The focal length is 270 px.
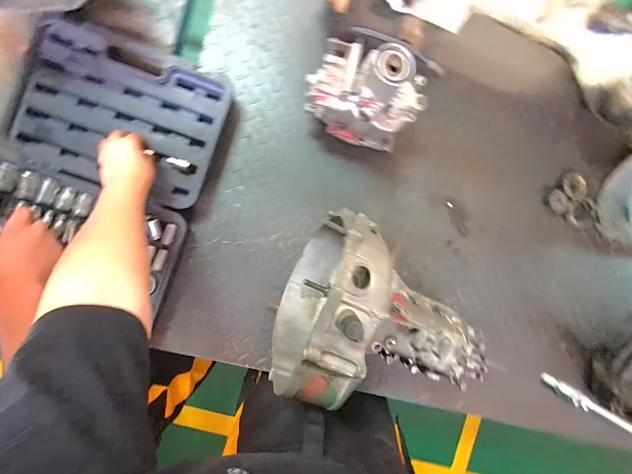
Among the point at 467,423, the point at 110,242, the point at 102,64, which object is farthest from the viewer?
the point at 467,423

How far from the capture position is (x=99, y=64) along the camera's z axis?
0.526m

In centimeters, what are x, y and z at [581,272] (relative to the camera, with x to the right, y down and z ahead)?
(65.9, 8.7, 68.0)

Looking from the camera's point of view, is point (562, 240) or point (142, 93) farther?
point (562, 240)

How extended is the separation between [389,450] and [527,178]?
0.698 metres

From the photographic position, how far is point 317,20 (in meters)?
0.602

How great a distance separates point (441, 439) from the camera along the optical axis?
138.5 centimetres

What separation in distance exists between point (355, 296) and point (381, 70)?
35.3 centimetres

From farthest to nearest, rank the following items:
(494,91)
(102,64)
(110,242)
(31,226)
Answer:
(494,91)
(102,64)
(31,226)
(110,242)

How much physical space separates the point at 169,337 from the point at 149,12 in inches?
26.04

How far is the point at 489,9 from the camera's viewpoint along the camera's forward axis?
1.658 ft

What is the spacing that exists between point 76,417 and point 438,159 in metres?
0.710

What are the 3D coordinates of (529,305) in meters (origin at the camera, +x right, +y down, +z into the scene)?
(0.532, 0.171, 0.682)

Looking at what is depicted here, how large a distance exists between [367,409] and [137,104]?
2.667 feet

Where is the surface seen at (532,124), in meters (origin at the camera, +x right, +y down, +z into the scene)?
(0.520, -0.270, 0.660)

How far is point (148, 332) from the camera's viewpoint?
10.82 inches

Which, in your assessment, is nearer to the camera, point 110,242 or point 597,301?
point 110,242

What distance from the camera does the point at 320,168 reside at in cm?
59.9

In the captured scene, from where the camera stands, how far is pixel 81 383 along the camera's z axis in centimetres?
18.1

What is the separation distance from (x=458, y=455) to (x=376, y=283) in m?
1.557

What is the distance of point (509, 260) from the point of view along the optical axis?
66.9 cm

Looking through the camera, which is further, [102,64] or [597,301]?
[597,301]

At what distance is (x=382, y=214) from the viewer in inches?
24.88
